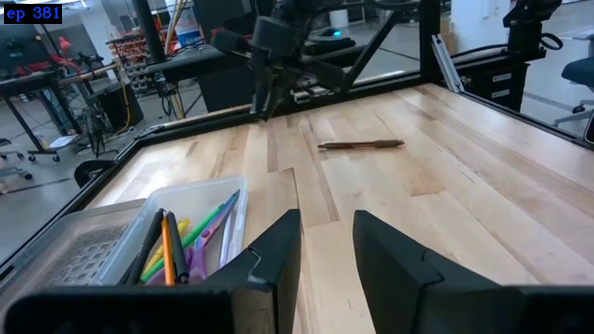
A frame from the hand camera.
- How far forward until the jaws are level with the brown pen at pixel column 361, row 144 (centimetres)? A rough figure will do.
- Around 39 cm.
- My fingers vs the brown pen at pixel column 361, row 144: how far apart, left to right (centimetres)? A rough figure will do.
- 9 cm right.
